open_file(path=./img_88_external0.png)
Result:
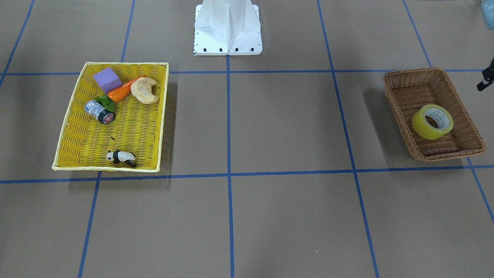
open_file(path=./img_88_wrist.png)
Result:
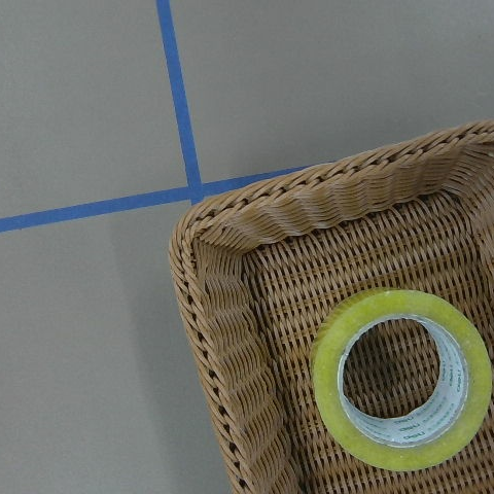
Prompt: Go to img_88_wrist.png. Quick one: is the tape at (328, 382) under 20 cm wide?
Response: yes

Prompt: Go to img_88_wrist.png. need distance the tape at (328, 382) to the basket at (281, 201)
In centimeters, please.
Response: 11.7

